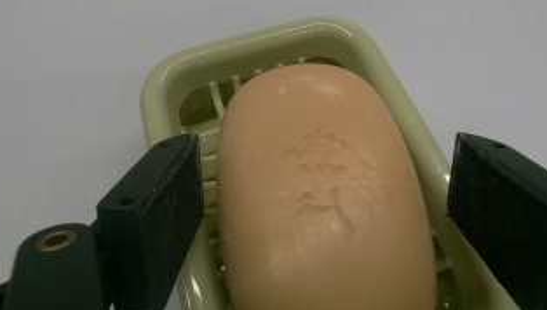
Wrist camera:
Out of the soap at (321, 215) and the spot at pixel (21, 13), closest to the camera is the soap at (321, 215).
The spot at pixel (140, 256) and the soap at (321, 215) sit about 35 millimetres from each other.
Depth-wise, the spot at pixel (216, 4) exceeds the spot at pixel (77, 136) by 28 millimetres.
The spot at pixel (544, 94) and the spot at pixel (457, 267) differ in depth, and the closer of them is the spot at pixel (457, 267).
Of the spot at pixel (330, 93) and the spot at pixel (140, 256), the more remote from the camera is the spot at pixel (330, 93).
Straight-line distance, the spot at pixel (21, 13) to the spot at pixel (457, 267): 215 millimetres.
